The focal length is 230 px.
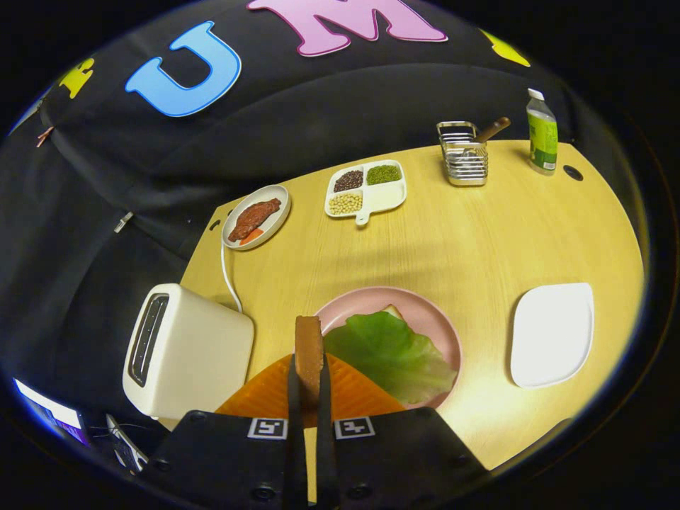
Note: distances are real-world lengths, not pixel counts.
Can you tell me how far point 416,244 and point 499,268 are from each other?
0.13 metres

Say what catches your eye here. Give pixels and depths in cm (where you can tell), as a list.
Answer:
- leafy greens (391, 353)
- bread slice (308, 347): 12.6 cm
- tabletop (490, 234): 28.4 cm
- pink plate (448, 333): 22.2 cm
- toaster (185, 350): 21.0 cm

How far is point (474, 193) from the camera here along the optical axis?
0.34m

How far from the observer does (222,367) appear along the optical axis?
251 millimetres

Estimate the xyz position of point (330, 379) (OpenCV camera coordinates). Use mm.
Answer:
(-3, 76, 108)

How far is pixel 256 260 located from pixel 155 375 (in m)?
0.32

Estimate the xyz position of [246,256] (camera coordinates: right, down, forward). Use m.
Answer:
(-0.200, 0.001, 0.472)

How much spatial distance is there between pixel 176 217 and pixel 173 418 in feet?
2.84

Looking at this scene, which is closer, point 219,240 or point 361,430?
point 361,430

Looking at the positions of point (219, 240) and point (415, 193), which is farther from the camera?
point (219, 240)

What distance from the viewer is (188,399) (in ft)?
0.60

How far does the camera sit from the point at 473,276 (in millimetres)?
263

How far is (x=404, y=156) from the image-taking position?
0.48 metres

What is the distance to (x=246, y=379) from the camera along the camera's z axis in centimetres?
28.9

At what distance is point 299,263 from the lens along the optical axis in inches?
15.74

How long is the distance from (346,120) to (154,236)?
902mm

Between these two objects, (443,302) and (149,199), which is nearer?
(443,302)

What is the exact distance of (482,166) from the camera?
12.12 inches
